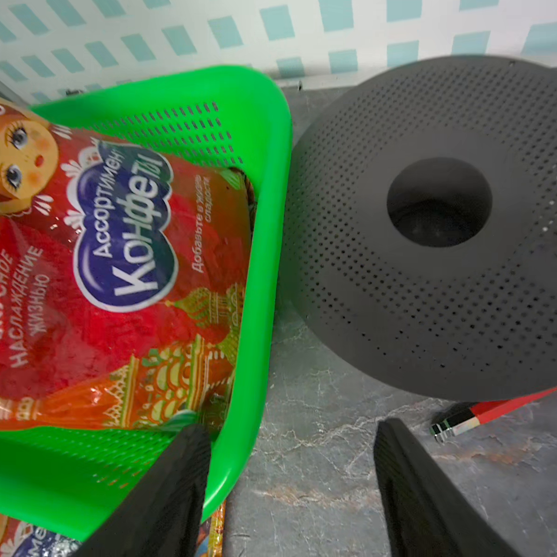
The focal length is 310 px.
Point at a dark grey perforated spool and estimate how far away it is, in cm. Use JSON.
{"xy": [485, 318], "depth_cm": 15.4}
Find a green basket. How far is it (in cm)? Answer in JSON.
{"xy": [52, 476], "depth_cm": 16.8}
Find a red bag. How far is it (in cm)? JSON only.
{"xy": [52, 306], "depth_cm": 18.0}
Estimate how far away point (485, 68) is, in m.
0.199
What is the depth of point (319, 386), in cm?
22.7
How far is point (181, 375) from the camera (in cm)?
19.8
